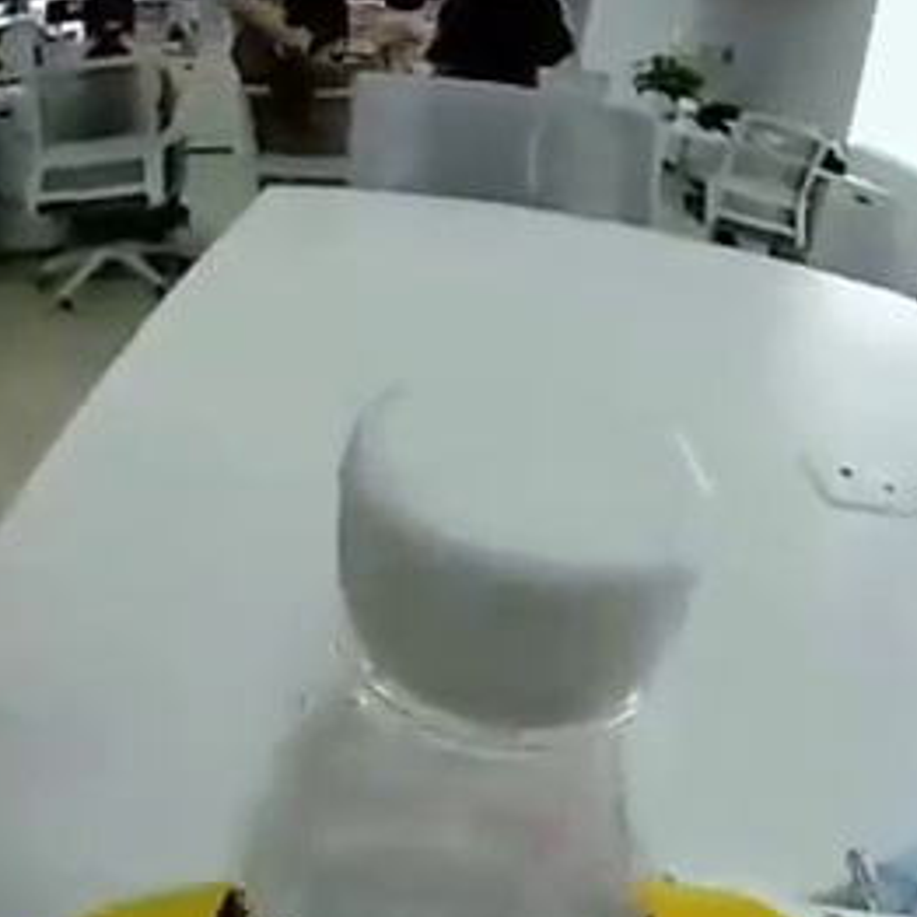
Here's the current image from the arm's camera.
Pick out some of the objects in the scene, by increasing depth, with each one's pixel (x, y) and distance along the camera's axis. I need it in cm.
- white office chair: [407, 134]; 85.3 cm
- white office chair: [593, 159]; 87.5 cm
- white office chair: [110, 162]; 204.9 cm
- white office chair: [771, 173]; 271.2 cm
- green potted plant: [670, 78]; 283.0 cm

